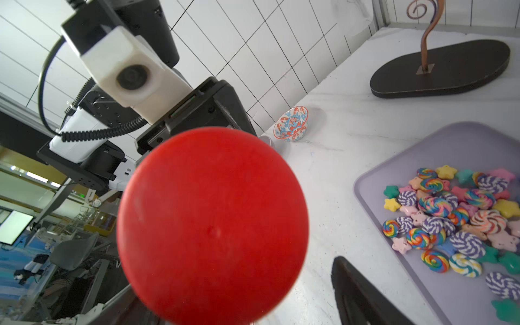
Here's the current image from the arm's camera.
The lilac tray at pixel column 466, row 145 closer than 0.2m to the fingertips? True or false? Answer: False
